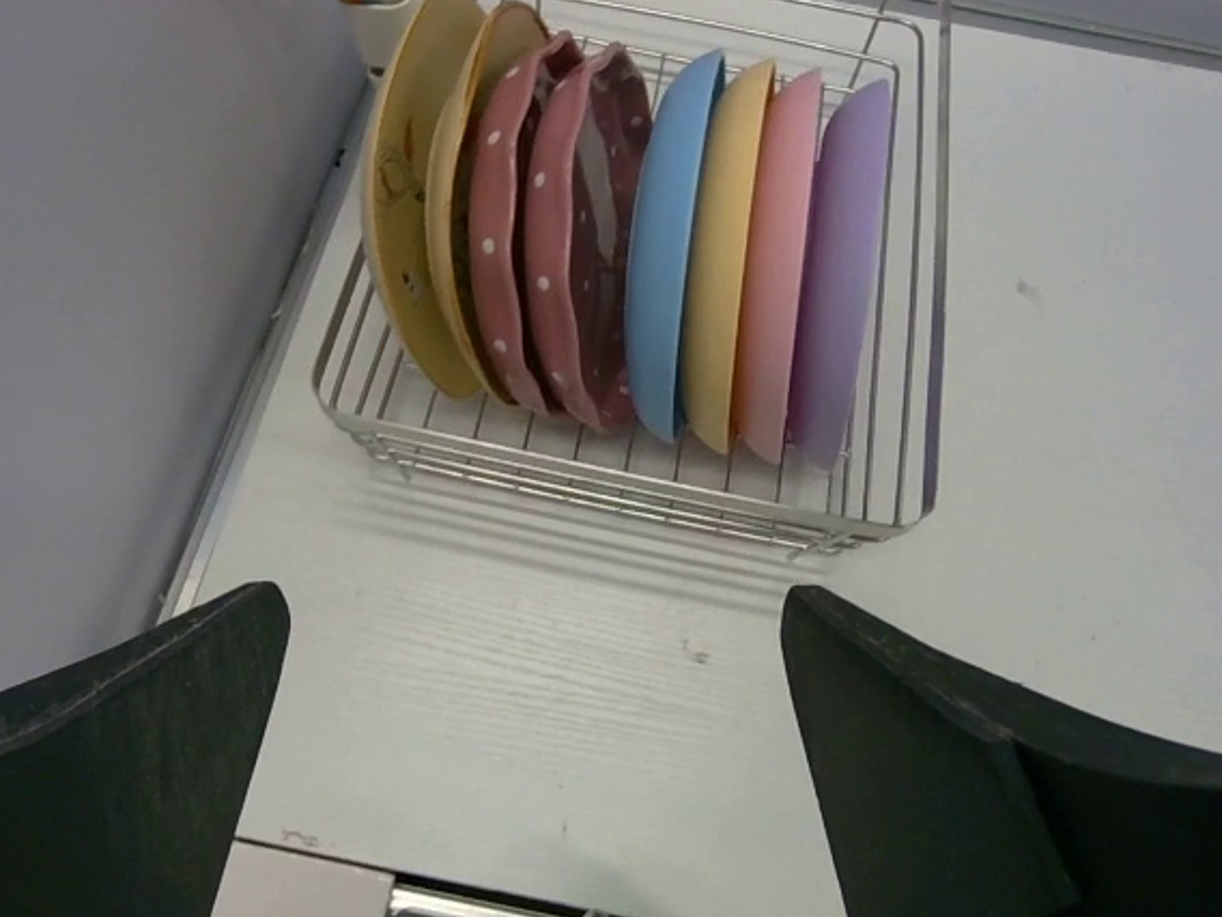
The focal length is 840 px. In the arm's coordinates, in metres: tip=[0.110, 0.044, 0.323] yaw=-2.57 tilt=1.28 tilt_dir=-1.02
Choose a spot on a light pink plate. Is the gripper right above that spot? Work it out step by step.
Light pink plate: pixel (773, 263)
Going straight down, the gripper lands at: (525, 765)
Error right in the image ≈ 0.098 m
Error up in the image ≈ 0.182 m
Image right, in the arm's axes = (cos(yaw), sin(yaw)) = (cos(-2.57), sin(-2.57)) = (-0.841, -0.541)
Image up, in the arm's axes = (-sin(yaw), cos(yaw)) = (0.541, -0.841)
Move = error right × image right + error up × image up = 0.098 × (-0.841, -0.541) + 0.182 × (0.541, -0.841) = (0.016, -0.206) m
Goal = tip + move = (0.110, 0.044) + (0.016, -0.206) = (0.126, -0.162) m
Length of the move = √(0.016² + (-0.206)²) = 0.207 m
Lined up (within 0.02 m)? 0.207 ≥ 0.02, so no
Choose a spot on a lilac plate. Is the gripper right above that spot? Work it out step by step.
Lilac plate: pixel (848, 229)
Going straight down, the gripper lands at: (525, 765)
Error right in the image ≈ 0.127 m
Error up in the image ≈ 0.194 m
Image right, in the arm's axes = (cos(yaw), sin(yaw)) = (cos(-2.57), sin(-2.57)) = (-0.841, -0.541)
Image up, in the arm's axes = (-sin(yaw), cos(yaw)) = (0.541, -0.841)
Move = error right × image right + error up × image up = 0.127 × (-0.841, -0.541) + 0.194 × (0.541, -0.841) = (-0.002, -0.232) m
Goal = tip + move = (0.110, 0.044) + (-0.002, -0.232) = (0.108, -0.188) m
Length of the move = √((-0.002)² + (-0.232)²) = 0.232 m
Lined up (within 0.02 m)? 0.232 ≥ 0.02, so no
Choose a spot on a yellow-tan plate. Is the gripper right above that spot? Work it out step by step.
Yellow-tan plate: pixel (726, 250)
Going straight down, the gripper lands at: (525, 765)
Error right in the image ≈ 0.078 m
Error up in the image ≈ 0.188 m
Image right, in the arm's axes = (cos(yaw), sin(yaw)) = (cos(-2.57), sin(-2.57)) = (-0.841, -0.541)
Image up, in the arm's axes = (-sin(yaw), cos(yaw)) = (0.541, -0.841)
Move = error right × image right + error up × image up = 0.078 × (-0.841, -0.541) + 0.188 × (0.541, -0.841) = (0.036, -0.200) m
Goal = tip + move = (0.110, 0.044) + (0.036, -0.200) = (0.146, -0.156) m
Length of the move = √(0.036² + (-0.200)²) = 0.203 m
Lined up (within 0.02 m)? 0.203 ≥ 0.02, so no
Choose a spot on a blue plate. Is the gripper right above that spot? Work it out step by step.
Blue plate: pixel (665, 229)
Going straight down, the gripper lands at: (525, 765)
Error right in the image ≈ 0.053 m
Error up in the image ≈ 0.198 m
Image right, in the arm's axes = (cos(yaw), sin(yaw)) = (cos(-2.57), sin(-2.57)) = (-0.841, -0.541)
Image up, in the arm's axes = (-sin(yaw), cos(yaw)) = (0.541, -0.841)
Move = error right × image right + error up × image up = 0.053 × (-0.841, -0.541) + 0.198 × (0.541, -0.841) = (0.063, -0.195) m
Goal = tip + move = (0.110, 0.044) + (0.063, -0.195) = (0.173, -0.151) m
Length of the move = √(0.063² + (-0.195)²) = 0.205 m
Lined up (within 0.02 m)? 0.205 ≥ 0.02, so no
